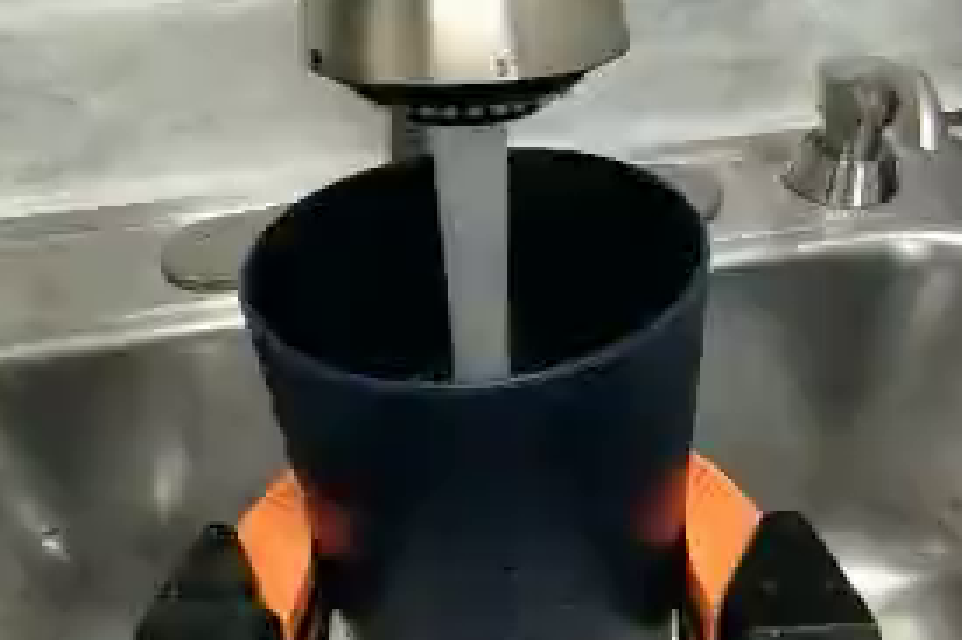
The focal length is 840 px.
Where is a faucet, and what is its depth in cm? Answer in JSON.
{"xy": [876, 106], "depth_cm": 38.0}
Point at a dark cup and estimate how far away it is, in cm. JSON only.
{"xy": [498, 519], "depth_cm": 11.1}
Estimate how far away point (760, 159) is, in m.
0.441
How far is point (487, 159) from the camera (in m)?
0.132
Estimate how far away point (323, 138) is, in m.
0.442
